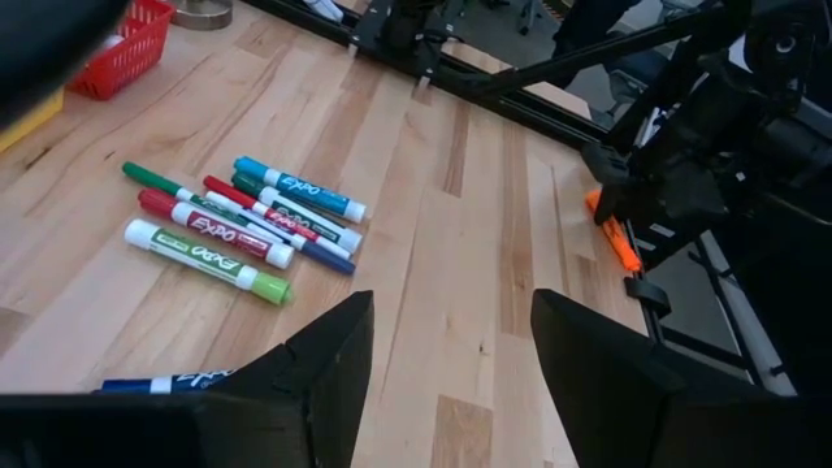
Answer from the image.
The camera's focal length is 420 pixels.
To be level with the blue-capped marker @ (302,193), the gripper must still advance 0.268 meters.
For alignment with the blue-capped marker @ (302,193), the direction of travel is left.
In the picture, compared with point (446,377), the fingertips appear higher.
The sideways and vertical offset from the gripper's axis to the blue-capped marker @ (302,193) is 0.114 meters left and 0.035 meters down.
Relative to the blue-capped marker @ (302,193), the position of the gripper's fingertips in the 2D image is lower.
